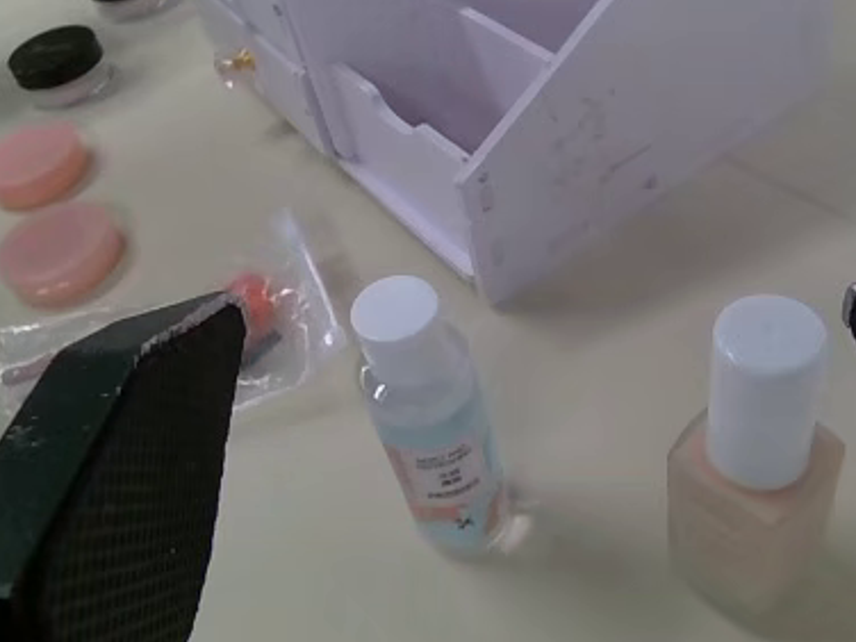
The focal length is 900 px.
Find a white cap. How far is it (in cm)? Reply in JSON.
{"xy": [770, 340], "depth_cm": 18.6}
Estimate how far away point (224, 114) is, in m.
0.490
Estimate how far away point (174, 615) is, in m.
0.076
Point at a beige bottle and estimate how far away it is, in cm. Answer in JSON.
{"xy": [754, 470], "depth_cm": 20.4}
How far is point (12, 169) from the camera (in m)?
0.459
